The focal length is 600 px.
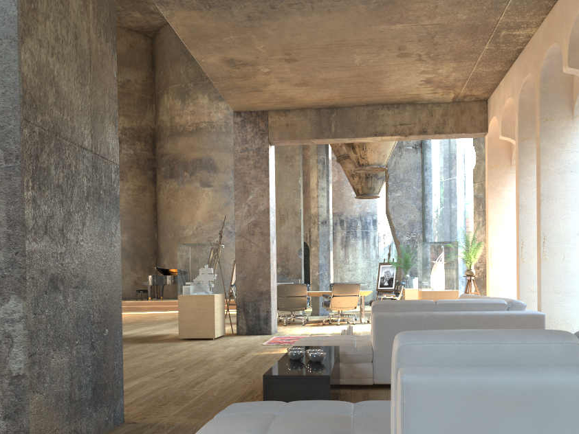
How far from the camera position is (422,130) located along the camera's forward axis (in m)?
10.3

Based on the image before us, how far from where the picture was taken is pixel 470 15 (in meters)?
7.10

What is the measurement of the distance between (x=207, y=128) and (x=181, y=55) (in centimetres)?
317

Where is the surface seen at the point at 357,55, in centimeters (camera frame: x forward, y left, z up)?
(825, -89, 209)

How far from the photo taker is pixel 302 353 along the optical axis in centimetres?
381

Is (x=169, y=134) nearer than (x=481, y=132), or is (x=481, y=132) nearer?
(x=481, y=132)

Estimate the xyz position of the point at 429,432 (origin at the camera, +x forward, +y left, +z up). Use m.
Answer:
(1.55, -0.37, -0.58)

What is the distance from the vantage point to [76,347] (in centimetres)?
317

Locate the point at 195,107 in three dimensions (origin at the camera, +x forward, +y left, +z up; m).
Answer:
(24.93, 3.74, 4.32)

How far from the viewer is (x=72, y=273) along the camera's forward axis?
125 inches

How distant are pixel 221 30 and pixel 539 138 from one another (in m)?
3.95

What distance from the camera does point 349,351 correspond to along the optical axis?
480cm

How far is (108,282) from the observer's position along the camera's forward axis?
3633 millimetres

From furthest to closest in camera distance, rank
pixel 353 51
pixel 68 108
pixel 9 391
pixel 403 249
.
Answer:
pixel 403 249 > pixel 353 51 > pixel 68 108 > pixel 9 391

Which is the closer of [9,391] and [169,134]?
[9,391]

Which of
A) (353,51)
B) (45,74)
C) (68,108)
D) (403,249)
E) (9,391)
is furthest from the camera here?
(403,249)

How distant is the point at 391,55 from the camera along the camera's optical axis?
8.24 m

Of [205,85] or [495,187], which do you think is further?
[205,85]

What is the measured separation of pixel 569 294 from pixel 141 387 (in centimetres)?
503

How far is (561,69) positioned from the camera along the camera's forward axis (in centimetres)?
729

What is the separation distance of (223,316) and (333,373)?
21.9ft

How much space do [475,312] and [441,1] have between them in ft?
11.9

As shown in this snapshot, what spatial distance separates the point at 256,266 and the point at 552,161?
16.6 feet
